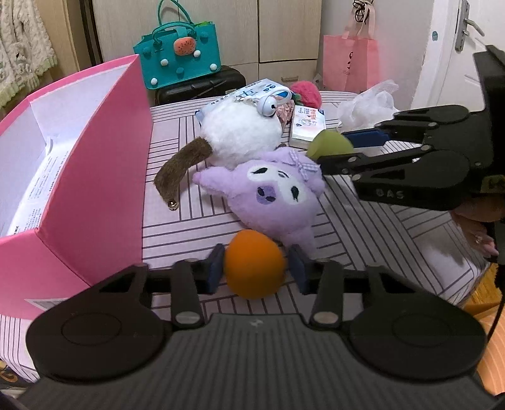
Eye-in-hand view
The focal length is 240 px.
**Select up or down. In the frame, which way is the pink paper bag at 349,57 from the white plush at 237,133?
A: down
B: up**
B

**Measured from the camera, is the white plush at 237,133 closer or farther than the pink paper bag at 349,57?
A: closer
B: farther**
A

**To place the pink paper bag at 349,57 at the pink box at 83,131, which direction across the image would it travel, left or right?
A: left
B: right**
A

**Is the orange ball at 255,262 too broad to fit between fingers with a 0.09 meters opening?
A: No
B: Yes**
A

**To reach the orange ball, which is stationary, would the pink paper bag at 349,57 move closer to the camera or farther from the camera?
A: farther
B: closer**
B

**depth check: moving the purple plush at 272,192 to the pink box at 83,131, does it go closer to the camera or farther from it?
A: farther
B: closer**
B

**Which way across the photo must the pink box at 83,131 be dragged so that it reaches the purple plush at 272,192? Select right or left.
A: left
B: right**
B

